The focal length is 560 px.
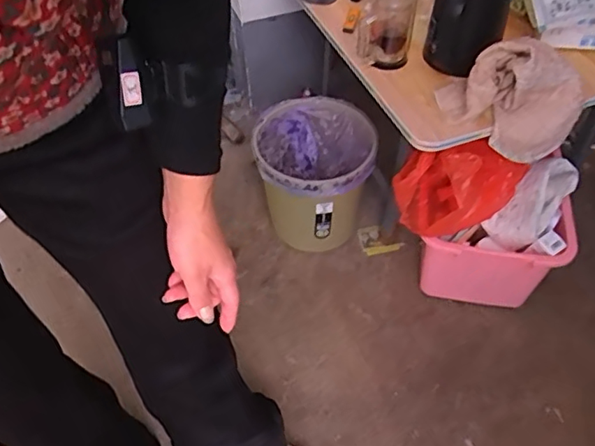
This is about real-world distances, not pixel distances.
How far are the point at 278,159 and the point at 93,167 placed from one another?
665 mm

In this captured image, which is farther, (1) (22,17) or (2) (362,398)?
(2) (362,398)

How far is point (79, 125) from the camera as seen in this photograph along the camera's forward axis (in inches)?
19.69

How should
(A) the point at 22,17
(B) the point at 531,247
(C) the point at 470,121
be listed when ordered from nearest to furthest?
1. (A) the point at 22,17
2. (C) the point at 470,121
3. (B) the point at 531,247

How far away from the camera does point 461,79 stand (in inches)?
36.60

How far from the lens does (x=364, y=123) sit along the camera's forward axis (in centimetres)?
118.9

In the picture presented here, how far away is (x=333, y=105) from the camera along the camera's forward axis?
1.244 metres

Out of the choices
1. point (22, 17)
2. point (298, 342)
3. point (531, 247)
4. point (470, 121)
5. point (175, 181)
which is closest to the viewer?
point (22, 17)

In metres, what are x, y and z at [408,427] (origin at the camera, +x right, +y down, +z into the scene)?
(0.211, 0.387, 1.058)

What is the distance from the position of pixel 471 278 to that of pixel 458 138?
0.351 meters

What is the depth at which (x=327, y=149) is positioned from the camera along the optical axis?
1.258 metres

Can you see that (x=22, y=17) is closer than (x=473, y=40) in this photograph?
Yes

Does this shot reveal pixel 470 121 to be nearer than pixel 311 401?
Yes

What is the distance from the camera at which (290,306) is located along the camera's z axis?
48.15 inches

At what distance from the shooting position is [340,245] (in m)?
1.326

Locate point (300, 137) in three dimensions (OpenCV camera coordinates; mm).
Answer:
(7, -184, 1195)

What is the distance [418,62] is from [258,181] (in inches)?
18.55

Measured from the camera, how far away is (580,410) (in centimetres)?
107.1

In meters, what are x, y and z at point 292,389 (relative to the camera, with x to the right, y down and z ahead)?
(-0.010, 0.326, 1.098)

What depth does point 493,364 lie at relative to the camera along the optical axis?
1145 millimetres

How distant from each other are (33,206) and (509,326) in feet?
3.295

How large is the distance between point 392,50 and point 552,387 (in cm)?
72.7

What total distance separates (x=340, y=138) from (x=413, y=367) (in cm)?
51.7
